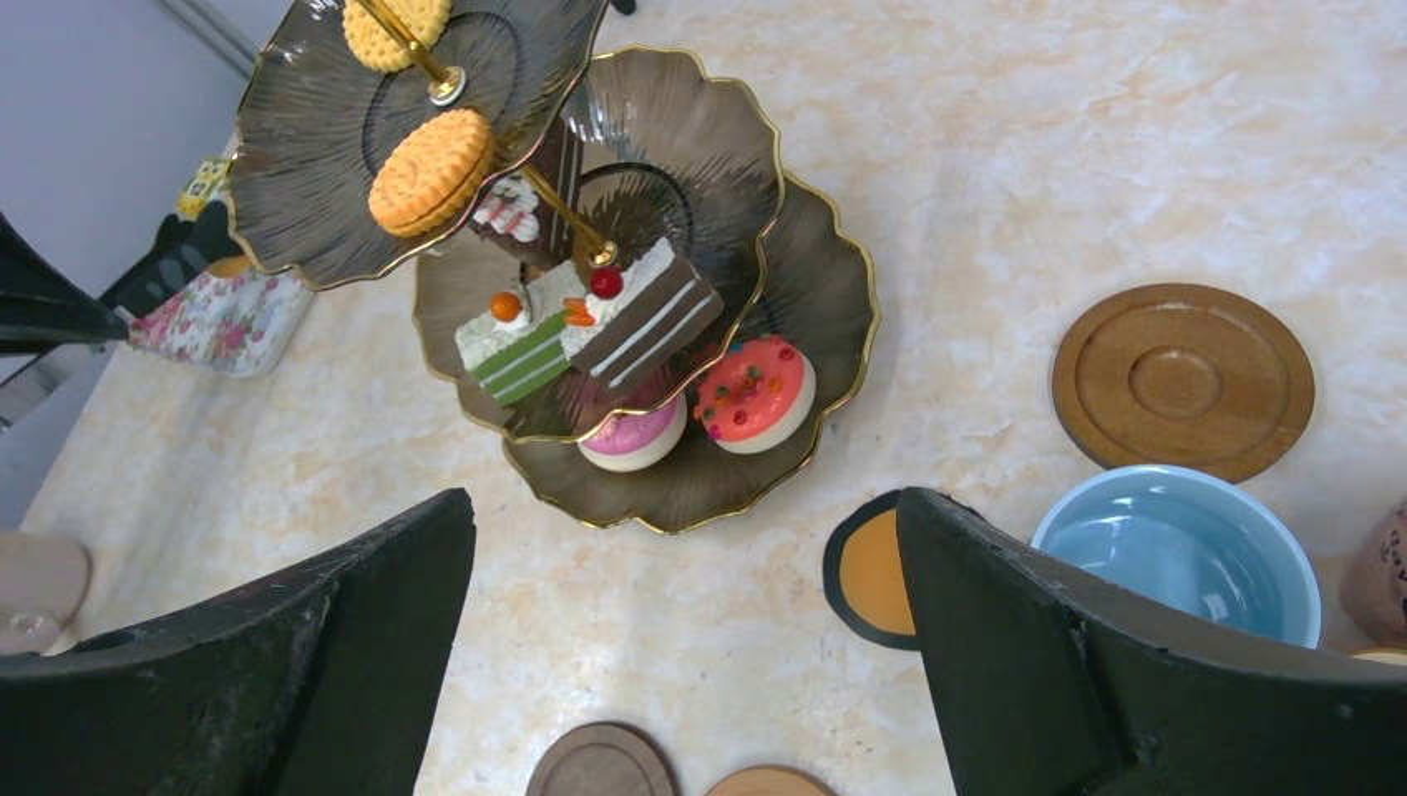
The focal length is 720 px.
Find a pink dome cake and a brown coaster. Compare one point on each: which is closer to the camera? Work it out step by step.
Pink dome cake: at (637, 438), depth: about 40.5 cm
Brown coaster: at (1185, 377), depth: about 35.2 cm
Depths: 35.2 < 40.5
Closer to the camera: brown coaster
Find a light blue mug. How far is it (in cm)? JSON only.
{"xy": [1155, 526], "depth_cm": 31.8}
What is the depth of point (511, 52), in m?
0.25
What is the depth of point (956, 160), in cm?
45.7
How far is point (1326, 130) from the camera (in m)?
0.38
